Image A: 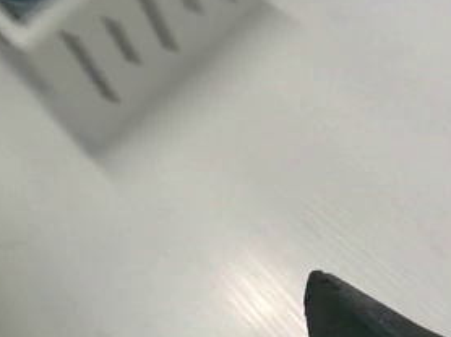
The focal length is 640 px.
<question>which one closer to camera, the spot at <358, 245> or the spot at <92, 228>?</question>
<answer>the spot at <358, 245></answer>
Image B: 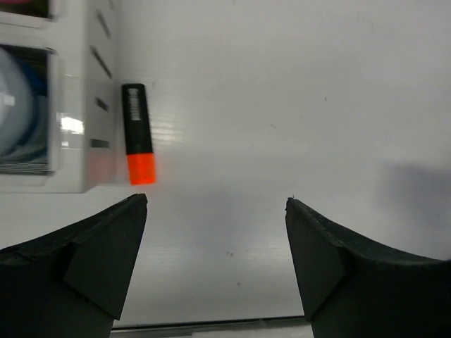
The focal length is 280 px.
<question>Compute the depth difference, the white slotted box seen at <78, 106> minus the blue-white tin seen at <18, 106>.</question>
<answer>3.7 cm</answer>
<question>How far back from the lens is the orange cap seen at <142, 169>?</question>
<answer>28.7 cm</answer>
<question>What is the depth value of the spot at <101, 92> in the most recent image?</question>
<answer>21.3 cm</answer>
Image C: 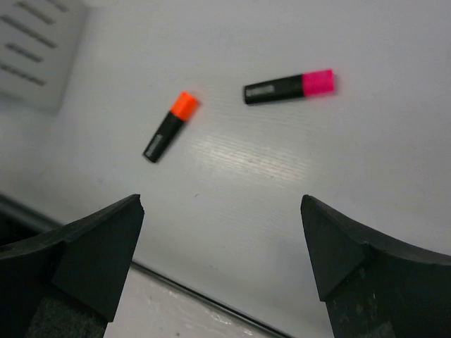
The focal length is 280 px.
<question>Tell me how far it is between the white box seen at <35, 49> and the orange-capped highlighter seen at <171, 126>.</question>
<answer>25.3 cm</answer>
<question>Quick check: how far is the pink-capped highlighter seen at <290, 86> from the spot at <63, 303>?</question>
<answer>29.0 cm</answer>
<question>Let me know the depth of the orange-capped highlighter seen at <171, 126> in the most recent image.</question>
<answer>36.4 cm</answer>
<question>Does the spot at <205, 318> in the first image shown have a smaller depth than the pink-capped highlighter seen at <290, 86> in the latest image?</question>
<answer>nope</answer>
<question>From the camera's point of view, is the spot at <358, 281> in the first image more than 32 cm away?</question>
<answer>yep</answer>
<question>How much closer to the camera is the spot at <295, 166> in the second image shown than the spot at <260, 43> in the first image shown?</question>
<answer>19.2 cm</answer>
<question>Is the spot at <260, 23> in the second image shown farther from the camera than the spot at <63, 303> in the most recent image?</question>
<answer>yep</answer>
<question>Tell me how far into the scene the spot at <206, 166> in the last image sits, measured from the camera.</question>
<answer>35.4 cm</answer>
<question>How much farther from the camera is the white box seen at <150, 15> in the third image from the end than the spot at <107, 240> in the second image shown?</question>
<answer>37.2 cm</answer>
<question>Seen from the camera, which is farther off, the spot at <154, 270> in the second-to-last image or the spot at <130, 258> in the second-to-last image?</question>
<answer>the spot at <154, 270> in the second-to-last image</answer>
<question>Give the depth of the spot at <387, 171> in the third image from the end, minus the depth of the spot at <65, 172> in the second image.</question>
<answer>27.1 cm</answer>
